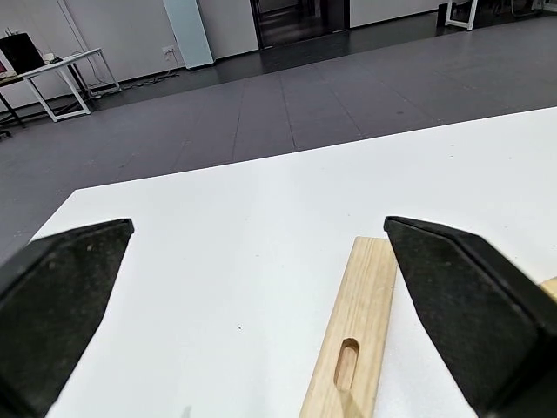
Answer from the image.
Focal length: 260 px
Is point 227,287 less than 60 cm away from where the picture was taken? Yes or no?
yes
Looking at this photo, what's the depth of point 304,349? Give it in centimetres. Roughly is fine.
20
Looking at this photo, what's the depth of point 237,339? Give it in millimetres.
219
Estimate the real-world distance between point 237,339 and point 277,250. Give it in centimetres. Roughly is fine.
10
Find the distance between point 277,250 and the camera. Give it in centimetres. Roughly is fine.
29
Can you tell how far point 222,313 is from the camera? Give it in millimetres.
241
